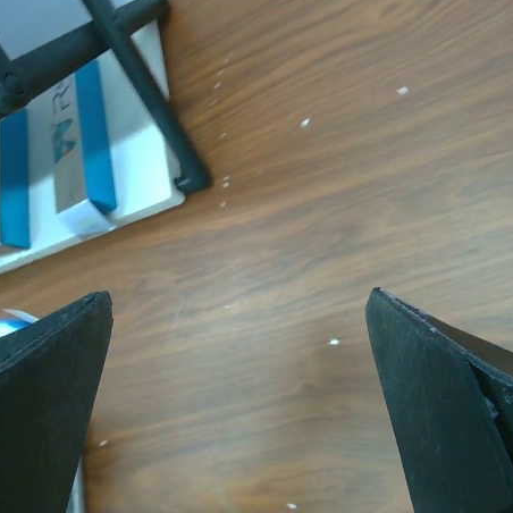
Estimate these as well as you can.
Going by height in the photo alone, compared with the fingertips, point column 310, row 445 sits lower.
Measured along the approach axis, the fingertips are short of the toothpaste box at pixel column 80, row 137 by 285 millimetres.
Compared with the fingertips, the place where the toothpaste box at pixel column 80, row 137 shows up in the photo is higher.
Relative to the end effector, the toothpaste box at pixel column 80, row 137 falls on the left.
